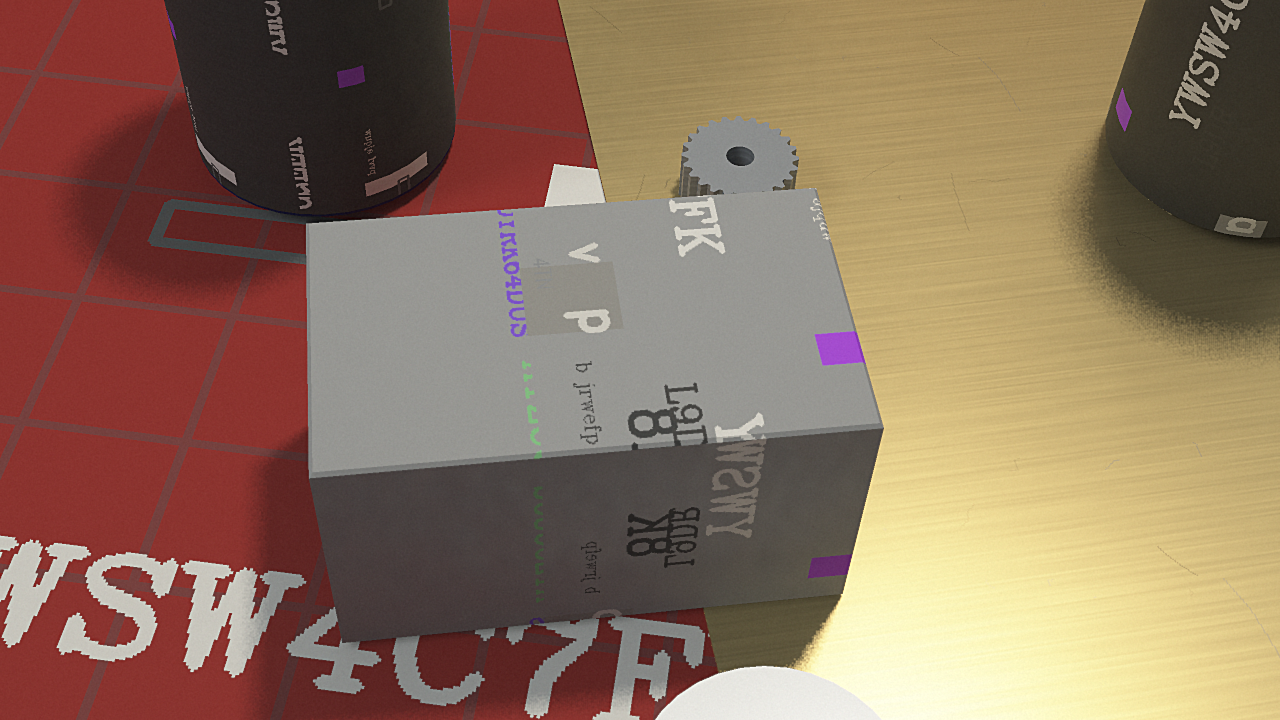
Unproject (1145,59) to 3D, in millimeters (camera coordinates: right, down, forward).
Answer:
(138, -82, 455)

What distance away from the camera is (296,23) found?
40.8cm

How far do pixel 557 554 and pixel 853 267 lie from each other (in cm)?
14.1

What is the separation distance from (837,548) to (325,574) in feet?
0.39

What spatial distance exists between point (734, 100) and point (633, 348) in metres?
0.17

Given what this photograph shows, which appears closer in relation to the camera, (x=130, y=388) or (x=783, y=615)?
(x=783, y=615)

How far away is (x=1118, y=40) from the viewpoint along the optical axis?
0.53 meters

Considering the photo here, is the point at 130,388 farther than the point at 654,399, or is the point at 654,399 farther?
the point at 130,388

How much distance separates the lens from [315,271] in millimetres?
363

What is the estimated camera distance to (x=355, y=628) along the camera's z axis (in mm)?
375

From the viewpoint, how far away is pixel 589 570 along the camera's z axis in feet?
1.21

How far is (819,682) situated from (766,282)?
8.7 centimetres

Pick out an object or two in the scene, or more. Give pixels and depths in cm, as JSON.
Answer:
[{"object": "box", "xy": [583, 411], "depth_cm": 34.1}]

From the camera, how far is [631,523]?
357mm

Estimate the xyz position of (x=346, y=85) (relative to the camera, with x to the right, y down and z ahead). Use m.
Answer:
(-0.075, -0.070, 0.427)

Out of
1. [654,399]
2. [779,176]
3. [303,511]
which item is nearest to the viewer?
[654,399]

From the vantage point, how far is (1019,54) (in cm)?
51.9

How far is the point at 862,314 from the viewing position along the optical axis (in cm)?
44.9
